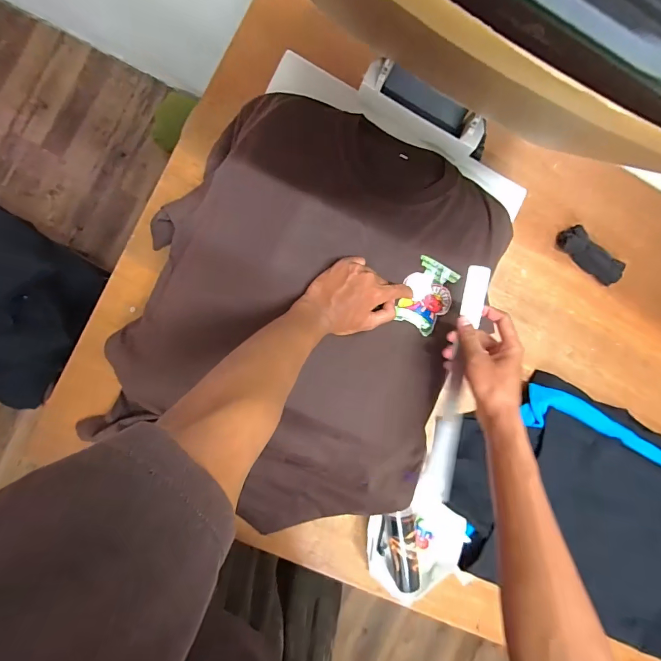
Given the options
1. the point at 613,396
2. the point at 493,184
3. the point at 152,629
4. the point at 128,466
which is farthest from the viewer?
the point at 613,396

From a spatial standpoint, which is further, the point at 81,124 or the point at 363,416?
the point at 81,124

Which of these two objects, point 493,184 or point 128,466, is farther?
point 493,184

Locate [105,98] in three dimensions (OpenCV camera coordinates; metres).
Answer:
(-0.797, -0.819, 1.334)

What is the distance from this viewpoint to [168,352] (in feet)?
1.722

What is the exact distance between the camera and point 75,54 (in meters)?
1.430

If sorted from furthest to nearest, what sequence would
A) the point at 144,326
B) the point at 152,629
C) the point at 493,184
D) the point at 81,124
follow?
the point at 81,124 → the point at 493,184 → the point at 144,326 → the point at 152,629

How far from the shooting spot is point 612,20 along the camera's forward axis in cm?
16.4

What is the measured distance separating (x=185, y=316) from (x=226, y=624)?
0.385 m

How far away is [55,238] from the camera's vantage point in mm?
1250

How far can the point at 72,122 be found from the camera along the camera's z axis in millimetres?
1355

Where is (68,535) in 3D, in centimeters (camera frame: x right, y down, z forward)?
(-9.2, 7.2, 13.2)

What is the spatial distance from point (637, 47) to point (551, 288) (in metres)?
0.594

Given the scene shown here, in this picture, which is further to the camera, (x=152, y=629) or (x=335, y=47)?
(x=335, y=47)

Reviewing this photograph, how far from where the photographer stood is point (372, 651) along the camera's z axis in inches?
59.05

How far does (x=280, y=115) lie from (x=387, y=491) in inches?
22.47

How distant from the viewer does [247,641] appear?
456mm

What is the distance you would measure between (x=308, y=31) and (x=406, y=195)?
1.170ft

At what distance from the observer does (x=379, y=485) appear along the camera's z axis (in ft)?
1.885

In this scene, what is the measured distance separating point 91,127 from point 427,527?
1659 millimetres

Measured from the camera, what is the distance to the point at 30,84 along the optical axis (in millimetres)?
1399

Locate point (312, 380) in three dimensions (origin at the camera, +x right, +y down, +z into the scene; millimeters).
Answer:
(-26, 71, 538)

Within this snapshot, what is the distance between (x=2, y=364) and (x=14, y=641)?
0.921 metres
